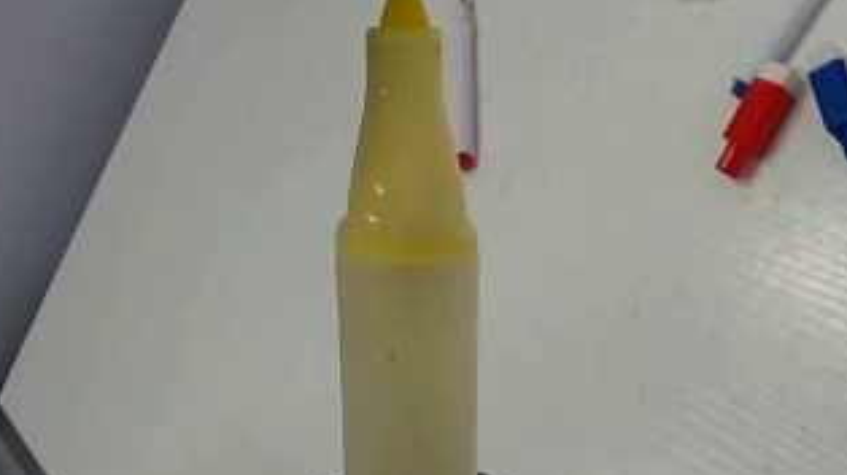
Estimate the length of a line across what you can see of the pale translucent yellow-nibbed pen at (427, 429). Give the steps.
Real size ≈ 1.4 cm
Endpoints: (343, 429), (476, 429)
Size in pixels = 476 - 343 = 133 px
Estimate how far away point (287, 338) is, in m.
0.521
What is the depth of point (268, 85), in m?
0.578
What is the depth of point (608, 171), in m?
0.413
